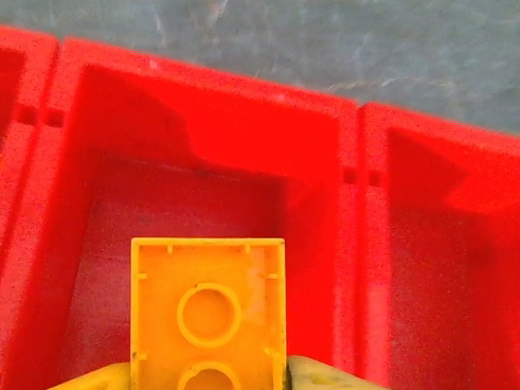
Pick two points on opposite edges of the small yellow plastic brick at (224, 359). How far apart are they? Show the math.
Physical size ≈ 3.1 cm
Edge pixels: (131, 359), (285, 359)
Size in the image = 285 − 131 = 154 px
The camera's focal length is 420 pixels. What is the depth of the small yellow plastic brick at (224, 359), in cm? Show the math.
Depth = focal length × physical size ÷ size in the image = 420 × 3.1 ÷ 154 = 8.5 cm
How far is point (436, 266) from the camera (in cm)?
24.2
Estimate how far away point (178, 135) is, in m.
0.196
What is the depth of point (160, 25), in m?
0.257
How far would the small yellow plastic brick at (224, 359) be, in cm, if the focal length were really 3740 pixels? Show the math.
Depth = focal length × physical size ÷ size in the image = 3740 × 3.1 ÷ 154 = 75.3 cm
